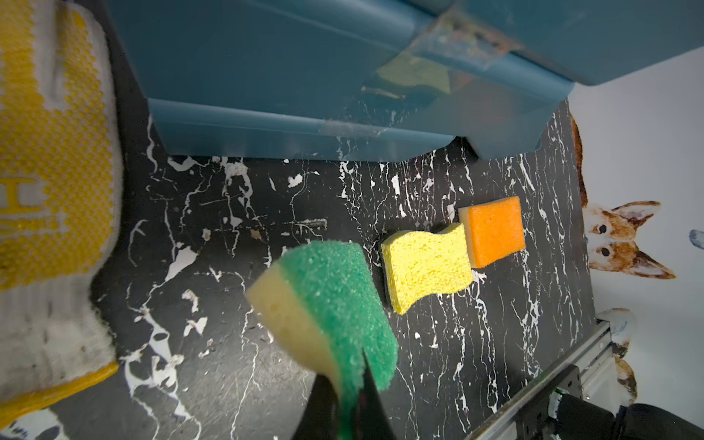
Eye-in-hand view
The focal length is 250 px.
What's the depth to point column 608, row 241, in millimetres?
539 mm.
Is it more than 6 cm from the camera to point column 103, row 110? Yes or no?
Yes.
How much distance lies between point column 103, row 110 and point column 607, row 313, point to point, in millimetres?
873 mm.
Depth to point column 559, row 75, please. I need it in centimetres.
11.5 cm.
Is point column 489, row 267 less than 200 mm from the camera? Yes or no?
No.
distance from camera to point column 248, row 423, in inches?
7.0 in.
